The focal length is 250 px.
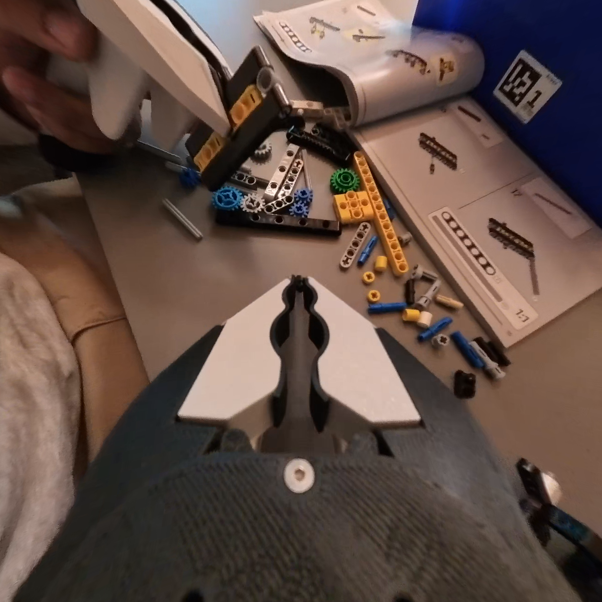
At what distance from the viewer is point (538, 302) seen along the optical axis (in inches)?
6.53

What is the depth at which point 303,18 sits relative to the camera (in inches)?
9.72

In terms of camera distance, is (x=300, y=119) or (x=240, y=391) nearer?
(x=240, y=391)

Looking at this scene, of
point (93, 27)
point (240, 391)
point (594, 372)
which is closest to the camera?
point (240, 391)

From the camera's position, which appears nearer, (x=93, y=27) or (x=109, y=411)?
(x=93, y=27)

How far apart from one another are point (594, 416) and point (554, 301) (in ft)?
0.232

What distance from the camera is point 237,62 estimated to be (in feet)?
0.748

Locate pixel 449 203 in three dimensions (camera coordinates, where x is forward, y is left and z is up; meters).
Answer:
(0.186, -0.110, 0.072)

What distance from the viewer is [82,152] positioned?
6.77 inches

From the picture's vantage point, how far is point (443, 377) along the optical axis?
0.153 meters

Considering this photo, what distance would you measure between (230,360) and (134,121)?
182 millimetres

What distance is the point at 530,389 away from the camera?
0.153 meters

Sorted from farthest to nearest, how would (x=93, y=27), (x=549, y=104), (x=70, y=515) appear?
(x=549, y=104)
(x=93, y=27)
(x=70, y=515)

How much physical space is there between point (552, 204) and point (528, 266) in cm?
6.3

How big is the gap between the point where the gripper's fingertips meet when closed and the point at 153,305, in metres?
0.094

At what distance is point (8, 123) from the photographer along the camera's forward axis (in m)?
0.157

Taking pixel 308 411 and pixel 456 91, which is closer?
pixel 308 411

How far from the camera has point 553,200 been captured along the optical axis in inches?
7.63

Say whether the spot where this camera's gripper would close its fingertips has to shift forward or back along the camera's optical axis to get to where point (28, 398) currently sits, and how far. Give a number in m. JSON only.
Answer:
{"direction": "back", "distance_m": 0.018}

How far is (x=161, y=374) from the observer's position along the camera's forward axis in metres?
0.075

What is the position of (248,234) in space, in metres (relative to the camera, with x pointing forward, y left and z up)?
(0.176, 0.037, 0.047)

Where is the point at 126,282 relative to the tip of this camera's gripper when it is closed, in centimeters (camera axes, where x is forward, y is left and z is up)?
(0.8, 11.1, -0.3)

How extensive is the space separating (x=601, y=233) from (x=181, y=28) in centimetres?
29.6

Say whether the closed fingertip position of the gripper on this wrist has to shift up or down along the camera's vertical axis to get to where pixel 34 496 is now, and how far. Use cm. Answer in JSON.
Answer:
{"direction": "down", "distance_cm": 10.9}

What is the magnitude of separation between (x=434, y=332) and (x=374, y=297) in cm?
4.2

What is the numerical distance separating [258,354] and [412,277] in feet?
0.418

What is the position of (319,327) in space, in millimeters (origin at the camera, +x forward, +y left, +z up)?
(103, -7, -11)
